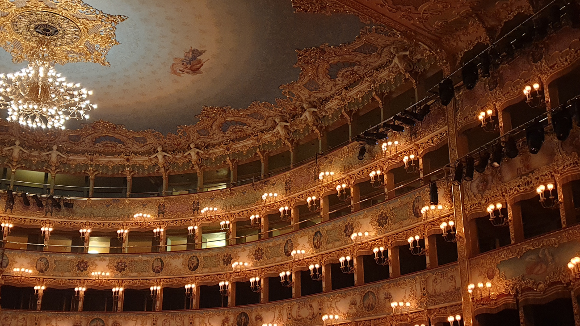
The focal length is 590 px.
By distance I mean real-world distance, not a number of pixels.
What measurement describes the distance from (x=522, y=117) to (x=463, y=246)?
4314 mm

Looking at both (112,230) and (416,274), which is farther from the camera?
(112,230)

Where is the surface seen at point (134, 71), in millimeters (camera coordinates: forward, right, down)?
(20922, -5572, -3265)

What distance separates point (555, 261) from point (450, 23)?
7.15 m

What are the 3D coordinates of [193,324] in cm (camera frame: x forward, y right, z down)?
(2384, -398, 668)

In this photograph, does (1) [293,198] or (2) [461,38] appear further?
(1) [293,198]

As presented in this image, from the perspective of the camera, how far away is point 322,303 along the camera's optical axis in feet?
67.4

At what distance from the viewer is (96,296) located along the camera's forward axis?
87.4 ft

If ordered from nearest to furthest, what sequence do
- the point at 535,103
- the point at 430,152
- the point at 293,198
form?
1. the point at 535,103
2. the point at 430,152
3. the point at 293,198

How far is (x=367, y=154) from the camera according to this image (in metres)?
20.9

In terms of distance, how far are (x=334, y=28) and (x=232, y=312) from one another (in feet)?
38.4

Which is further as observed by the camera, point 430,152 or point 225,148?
point 225,148

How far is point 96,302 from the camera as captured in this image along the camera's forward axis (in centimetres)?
2653

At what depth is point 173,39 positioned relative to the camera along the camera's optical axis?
1910 cm

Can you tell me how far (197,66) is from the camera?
20.6 meters

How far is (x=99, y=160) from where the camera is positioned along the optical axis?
91.3 feet

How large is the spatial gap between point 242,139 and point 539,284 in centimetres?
1503

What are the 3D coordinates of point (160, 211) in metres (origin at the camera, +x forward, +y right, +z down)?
(27.09, -6.07, 2.26)

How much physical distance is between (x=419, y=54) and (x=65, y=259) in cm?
1734

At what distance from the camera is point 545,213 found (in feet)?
57.8

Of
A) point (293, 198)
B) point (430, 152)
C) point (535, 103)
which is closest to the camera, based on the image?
point (535, 103)

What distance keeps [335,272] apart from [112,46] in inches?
450

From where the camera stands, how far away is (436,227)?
1751 centimetres
